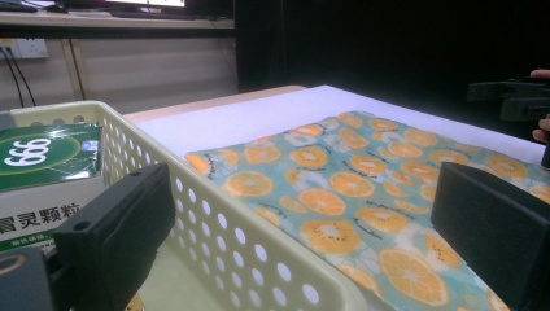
Compute the norm of the vector from the point at (114, 48) to the point at (238, 40). (Unit: inches) Answer in a sentence.
The point at (114, 48) and the point at (238, 40) are 24.1 inches apart.
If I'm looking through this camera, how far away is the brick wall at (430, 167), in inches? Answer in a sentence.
No brick wall in view, so I can't say.
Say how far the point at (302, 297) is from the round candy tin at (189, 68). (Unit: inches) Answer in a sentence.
I can't spot any round candy tin.
Can you measure the point at (367, 239) to the point at (393, 172), in inches? Answer in a sentence.
Measured point to point, the point at (367, 239) and the point at (393, 172) are 5.3 inches apart.
Tell me how far into the scene the green box at (47, 152) sits, measured from the camera. (Unit: inches) Answer in a sentence.
The green box at (47, 152) sits 6.9 inches from the camera.
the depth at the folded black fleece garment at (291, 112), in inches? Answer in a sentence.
No folded black fleece garment in view, so I can't say.
